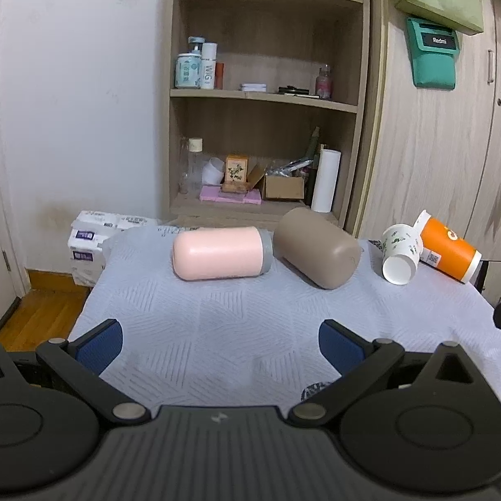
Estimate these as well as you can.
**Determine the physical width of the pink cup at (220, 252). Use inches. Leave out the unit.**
2.4

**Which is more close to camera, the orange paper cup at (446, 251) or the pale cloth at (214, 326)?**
pale cloth

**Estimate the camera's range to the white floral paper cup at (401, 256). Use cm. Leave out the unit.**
36.6

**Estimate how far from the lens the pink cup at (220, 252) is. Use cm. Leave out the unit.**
34.9

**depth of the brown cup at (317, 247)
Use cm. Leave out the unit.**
35.1

